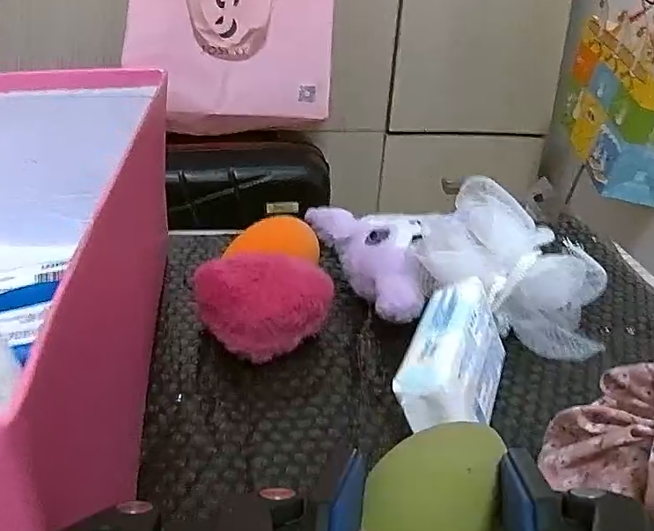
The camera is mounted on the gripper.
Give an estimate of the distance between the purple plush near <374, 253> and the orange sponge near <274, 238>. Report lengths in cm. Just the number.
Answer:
5.2
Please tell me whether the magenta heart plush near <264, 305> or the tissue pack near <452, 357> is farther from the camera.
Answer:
magenta heart plush
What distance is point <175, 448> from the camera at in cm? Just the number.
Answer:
24.8
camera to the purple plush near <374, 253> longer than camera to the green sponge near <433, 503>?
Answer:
Yes
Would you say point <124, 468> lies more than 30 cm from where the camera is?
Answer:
No
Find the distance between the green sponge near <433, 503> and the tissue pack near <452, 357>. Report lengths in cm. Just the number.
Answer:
11.5
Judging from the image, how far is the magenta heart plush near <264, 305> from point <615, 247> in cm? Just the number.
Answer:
27.6
